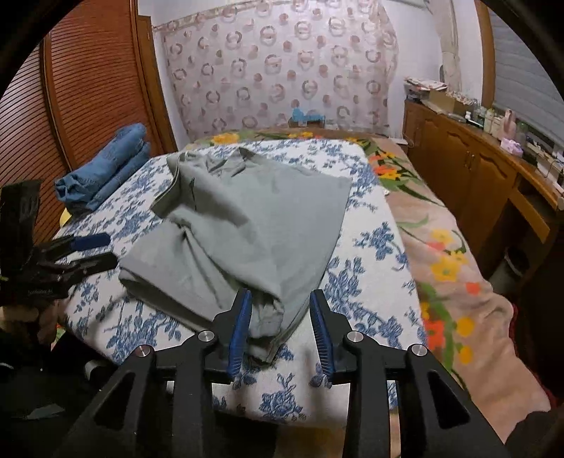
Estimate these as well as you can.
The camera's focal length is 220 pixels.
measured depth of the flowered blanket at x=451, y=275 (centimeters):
44
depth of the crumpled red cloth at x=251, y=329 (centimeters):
Crumpled red cloth not found
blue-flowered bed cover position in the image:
x=373, y=267
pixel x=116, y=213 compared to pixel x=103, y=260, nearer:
pixel x=103, y=260
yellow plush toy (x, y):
Not in this picture
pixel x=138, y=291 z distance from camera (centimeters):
18
